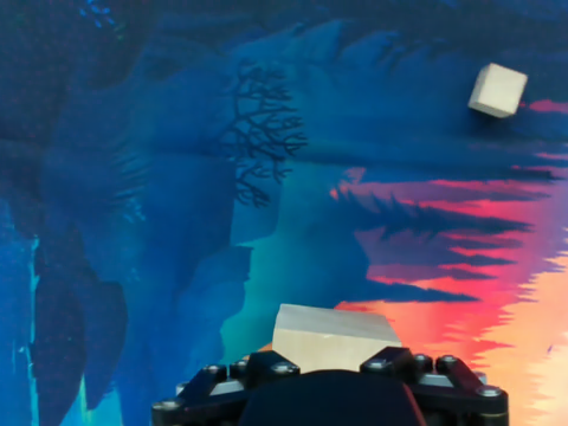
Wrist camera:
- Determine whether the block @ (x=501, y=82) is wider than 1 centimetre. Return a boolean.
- true
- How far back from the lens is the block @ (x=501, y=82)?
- roughly 0.275 metres
